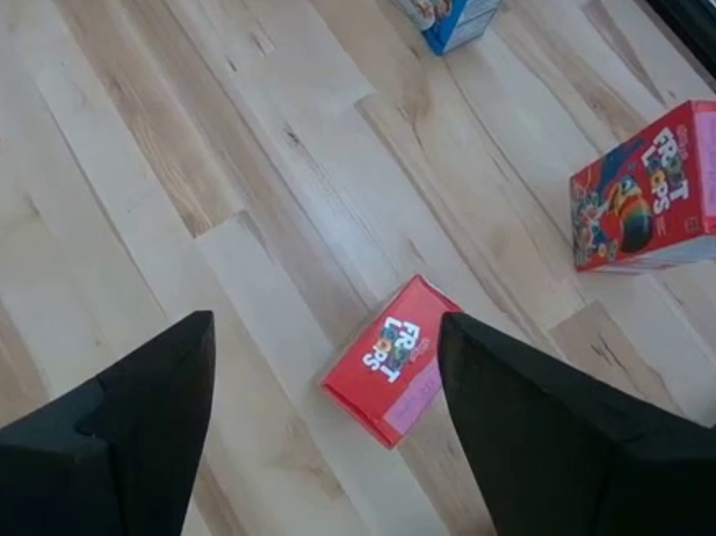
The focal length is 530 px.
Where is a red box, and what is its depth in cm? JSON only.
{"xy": [381, 381], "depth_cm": 24.2}
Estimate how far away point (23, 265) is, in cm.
39.0
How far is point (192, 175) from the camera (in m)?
0.401
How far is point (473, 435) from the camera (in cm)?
9.0
